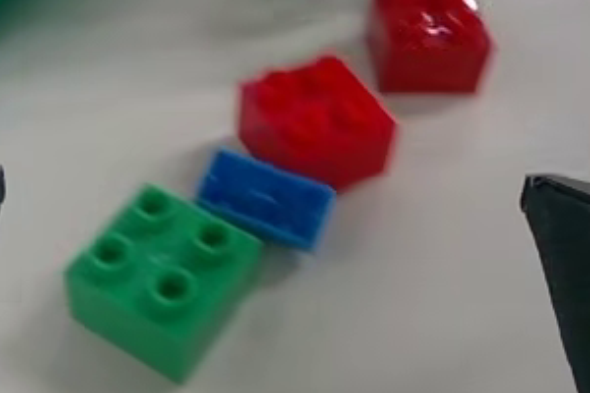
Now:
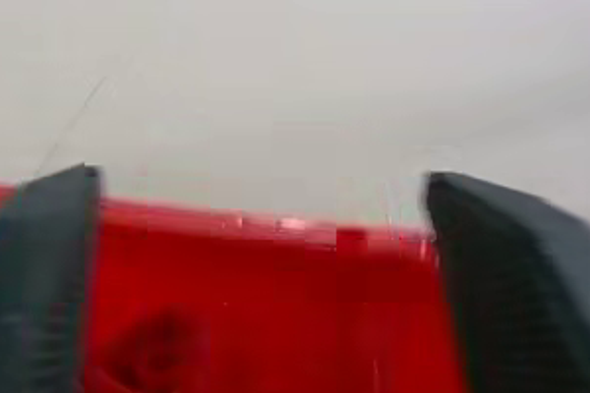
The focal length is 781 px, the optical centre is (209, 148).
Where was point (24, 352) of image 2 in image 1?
on the gripper
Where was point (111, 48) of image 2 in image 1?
out of view
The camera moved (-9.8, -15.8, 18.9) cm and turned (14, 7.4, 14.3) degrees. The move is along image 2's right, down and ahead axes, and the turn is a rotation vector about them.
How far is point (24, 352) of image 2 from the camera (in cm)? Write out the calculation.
Same point in image 1: it moves with the camera, so can't triangulate
Depth by eye ≈ 6.7 cm
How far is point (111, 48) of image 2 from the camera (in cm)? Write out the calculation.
Same point in image 1: out of view, so can't triangulate
Depth by eye ≈ 53.1 cm
